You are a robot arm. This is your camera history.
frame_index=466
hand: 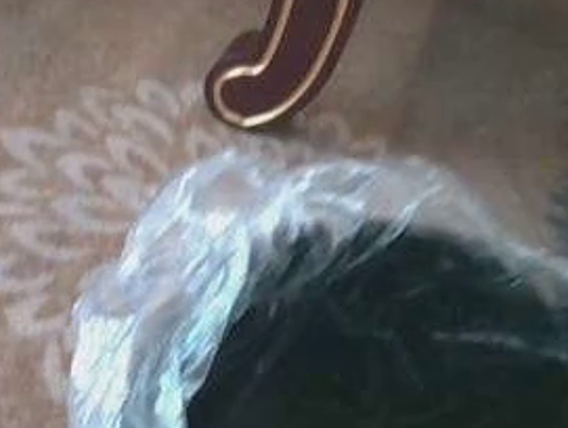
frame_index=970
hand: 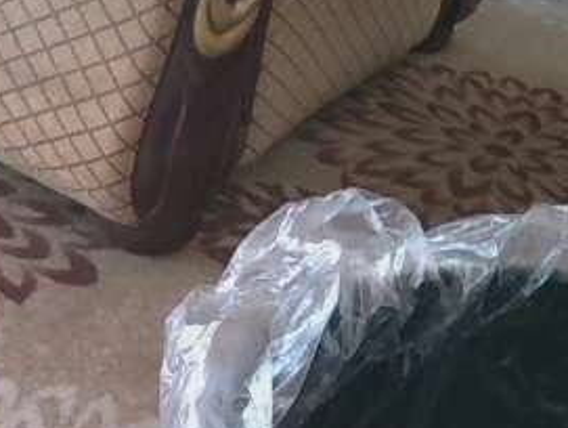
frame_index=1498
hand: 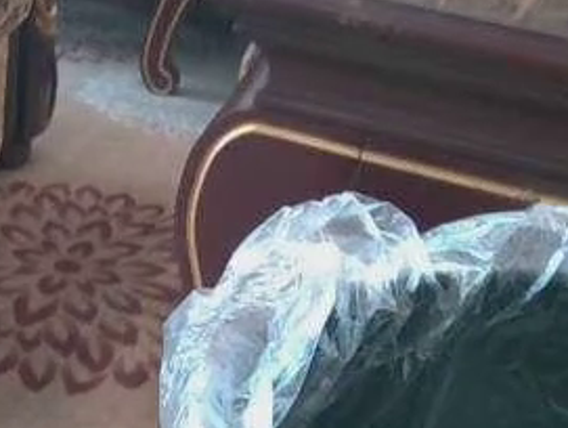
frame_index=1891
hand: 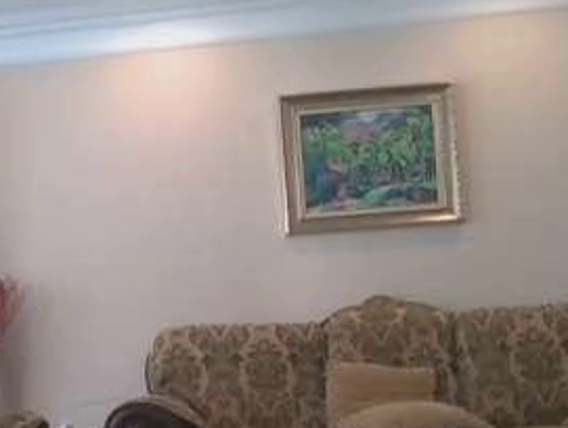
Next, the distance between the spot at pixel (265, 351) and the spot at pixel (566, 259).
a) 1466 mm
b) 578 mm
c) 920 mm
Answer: a
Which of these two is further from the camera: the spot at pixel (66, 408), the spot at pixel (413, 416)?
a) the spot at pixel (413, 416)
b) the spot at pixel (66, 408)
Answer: b
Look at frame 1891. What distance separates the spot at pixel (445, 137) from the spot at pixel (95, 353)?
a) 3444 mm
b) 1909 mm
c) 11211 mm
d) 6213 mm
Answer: b
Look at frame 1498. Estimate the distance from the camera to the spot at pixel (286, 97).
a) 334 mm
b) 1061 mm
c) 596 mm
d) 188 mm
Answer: c
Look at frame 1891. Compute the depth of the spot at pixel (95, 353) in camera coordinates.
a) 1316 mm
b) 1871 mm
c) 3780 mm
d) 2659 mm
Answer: c
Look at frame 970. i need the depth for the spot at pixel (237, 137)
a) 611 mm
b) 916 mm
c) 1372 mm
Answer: b
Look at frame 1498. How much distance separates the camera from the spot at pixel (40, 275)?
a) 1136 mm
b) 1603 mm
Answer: a
